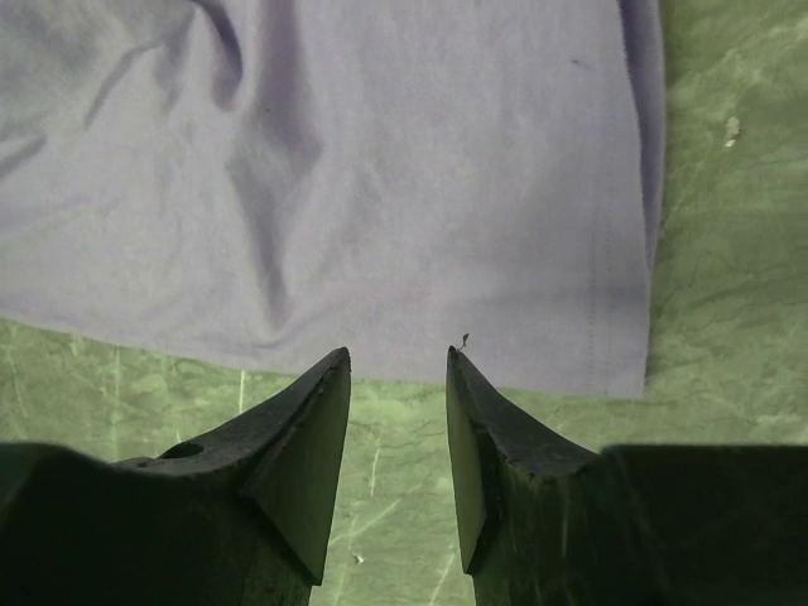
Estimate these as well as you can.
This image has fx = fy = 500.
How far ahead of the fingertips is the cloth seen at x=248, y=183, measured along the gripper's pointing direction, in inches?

Roughly 3.3in ahead of the tips.

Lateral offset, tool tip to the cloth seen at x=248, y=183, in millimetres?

I'd say 63mm to the left.

